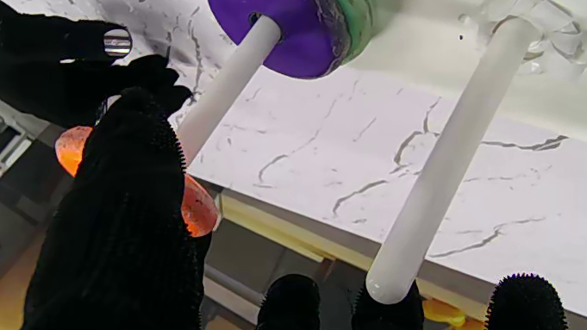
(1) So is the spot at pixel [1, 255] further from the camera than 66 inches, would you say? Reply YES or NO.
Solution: NO.
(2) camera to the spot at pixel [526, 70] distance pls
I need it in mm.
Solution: About 147 millimeters.
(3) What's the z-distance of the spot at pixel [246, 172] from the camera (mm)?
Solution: About 511 millimeters.
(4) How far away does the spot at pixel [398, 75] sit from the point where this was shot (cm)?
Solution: About 18.7 centimeters.
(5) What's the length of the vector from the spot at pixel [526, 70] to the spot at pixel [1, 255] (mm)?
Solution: About 1204 millimeters.
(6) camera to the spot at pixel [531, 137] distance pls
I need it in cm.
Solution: About 23.2 centimeters.
